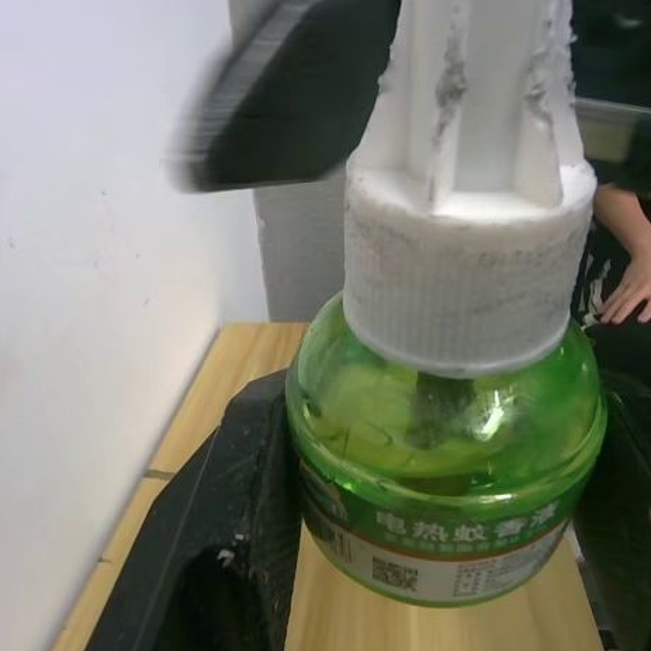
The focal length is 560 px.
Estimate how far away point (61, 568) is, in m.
0.30
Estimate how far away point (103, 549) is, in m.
0.34
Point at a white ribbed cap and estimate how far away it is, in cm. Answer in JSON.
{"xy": [473, 183], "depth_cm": 5.4}
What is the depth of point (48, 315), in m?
0.30
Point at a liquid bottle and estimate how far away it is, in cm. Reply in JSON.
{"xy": [447, 408], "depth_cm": 6.1}
